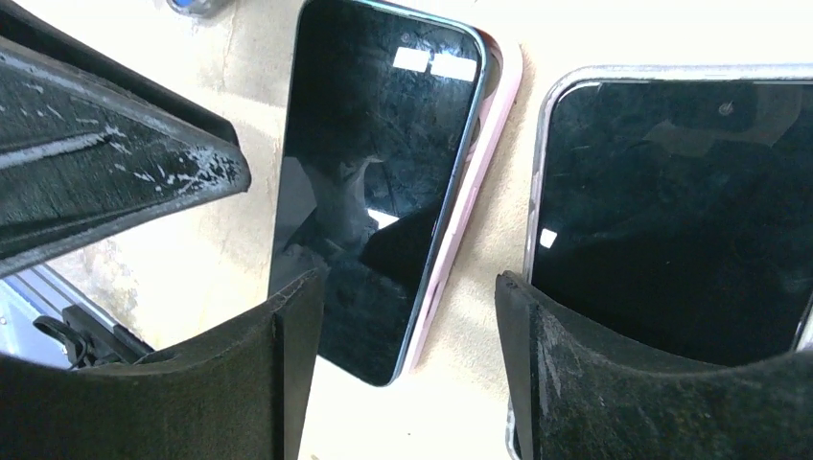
**How far is the phone located at (390,62) from the end effector fingertips? Answer in a sentence.**
The Euclidean distance from the gripper fingertips to the phone located at (390,62) is 3 in.

